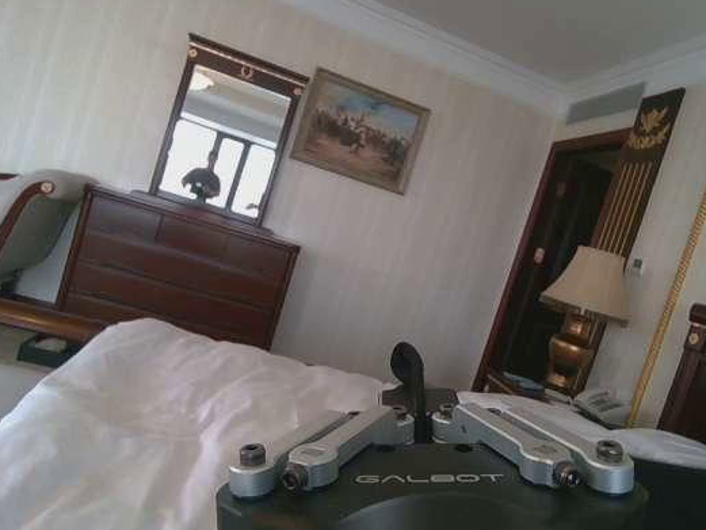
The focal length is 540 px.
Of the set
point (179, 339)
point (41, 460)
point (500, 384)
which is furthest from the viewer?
point (500, 384)

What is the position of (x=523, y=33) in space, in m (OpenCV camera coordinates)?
(1.029, -1.394, 3.181)

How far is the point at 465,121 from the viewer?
370.1 cm

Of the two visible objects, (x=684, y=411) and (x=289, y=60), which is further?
(x=289, y=60)

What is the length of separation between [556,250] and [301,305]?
1.81 metres

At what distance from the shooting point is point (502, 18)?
3.08m

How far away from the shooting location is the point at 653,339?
239.1cm

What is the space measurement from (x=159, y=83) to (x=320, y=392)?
2.62 metres

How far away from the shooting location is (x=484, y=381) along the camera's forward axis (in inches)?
145.97

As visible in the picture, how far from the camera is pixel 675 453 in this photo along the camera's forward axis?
1.68 metres

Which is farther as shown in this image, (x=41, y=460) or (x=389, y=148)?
(x=389, y=148)

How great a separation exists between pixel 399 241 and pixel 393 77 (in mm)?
1094

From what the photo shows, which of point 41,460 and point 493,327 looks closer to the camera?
point 41,460

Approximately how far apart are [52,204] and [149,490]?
2.45 meters

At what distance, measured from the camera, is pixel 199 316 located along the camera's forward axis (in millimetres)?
3018

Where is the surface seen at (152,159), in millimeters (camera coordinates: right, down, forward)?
(-1217, -643, 3345)

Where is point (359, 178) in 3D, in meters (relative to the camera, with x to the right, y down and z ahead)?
(0.050, -0.577, 3.595)

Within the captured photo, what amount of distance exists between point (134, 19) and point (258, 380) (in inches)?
110.07

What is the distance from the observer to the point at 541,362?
3.65 m

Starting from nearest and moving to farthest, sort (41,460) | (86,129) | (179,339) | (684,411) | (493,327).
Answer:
(41,460), (179,339), (684,411), (86,129), (493,327)

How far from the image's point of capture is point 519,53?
11.365ft

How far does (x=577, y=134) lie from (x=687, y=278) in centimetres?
152.2

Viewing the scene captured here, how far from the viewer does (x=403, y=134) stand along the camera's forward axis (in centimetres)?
361.6
